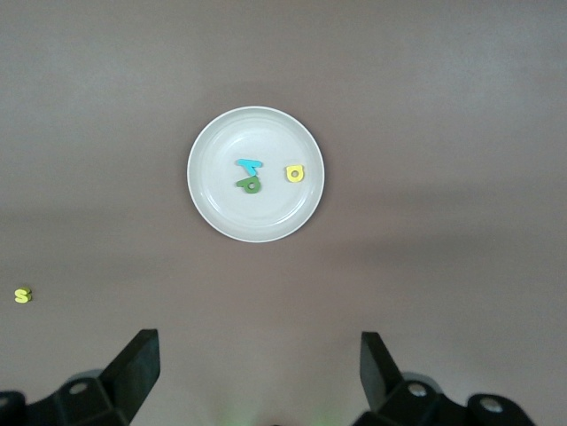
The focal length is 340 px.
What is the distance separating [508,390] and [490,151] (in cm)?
45.1

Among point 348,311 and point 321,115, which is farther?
point 348,311

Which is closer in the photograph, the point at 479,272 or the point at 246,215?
the point at 246,215

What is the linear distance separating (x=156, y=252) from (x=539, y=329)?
67.2 centimetres

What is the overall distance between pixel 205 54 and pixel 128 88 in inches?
4.73

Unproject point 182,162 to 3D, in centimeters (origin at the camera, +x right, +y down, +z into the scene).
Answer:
(-15.5, -7.7, 51.2)

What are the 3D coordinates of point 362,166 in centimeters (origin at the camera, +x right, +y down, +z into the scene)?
(11.7, -7.3, 51.9)

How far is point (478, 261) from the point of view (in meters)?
0.563

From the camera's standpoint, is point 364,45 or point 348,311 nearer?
point 364,45

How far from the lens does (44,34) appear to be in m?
0.463

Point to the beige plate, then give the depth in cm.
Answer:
(266, 217), 53.2 cm

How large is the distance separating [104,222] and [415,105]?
1.659ft

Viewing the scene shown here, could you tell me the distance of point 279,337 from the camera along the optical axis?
594 mm

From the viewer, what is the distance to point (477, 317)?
590mm

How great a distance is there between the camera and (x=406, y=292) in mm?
575

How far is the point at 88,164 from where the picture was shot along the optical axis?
1.674 feet

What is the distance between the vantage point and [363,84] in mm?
489

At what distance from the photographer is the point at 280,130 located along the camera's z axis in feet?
1.624
